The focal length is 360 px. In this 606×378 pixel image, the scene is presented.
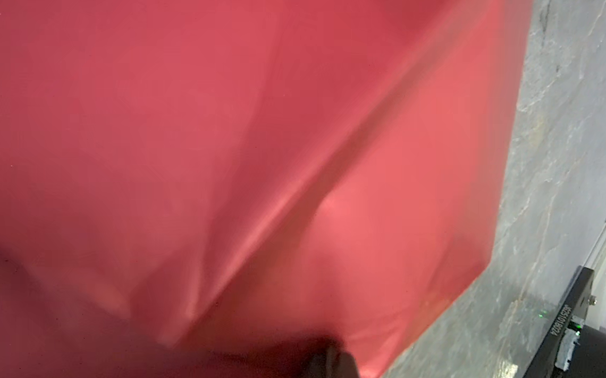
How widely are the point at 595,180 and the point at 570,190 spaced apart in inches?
3.72

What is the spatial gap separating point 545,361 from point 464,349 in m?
0.182

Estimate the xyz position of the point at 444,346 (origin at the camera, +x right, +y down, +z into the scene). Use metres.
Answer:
(0.063, 0.065, 0.157)

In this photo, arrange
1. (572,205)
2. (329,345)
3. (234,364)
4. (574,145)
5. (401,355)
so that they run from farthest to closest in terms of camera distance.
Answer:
(572,205), (574,145), (401,355), (329,345), (234,364)

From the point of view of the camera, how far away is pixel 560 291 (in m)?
0.304

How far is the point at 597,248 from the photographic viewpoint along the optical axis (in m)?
0.397

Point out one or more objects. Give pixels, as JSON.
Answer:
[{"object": "dark-red paper", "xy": [193, 80]}]

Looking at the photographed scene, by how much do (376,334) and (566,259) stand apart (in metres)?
0.277

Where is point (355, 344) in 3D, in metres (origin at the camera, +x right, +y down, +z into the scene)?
(0.015, 0.041, 0.103)

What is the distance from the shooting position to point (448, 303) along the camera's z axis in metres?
0.147

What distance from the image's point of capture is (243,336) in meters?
0.076

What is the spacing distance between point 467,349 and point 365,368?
9.4cm

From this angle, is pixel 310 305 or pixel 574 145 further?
pixel 574 145

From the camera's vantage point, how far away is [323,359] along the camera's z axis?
89 millimetres

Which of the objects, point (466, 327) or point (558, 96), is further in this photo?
point (558, 96)

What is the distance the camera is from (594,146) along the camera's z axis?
281 millimetres

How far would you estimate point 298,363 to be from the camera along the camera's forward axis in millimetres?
90

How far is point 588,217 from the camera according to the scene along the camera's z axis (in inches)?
12.78
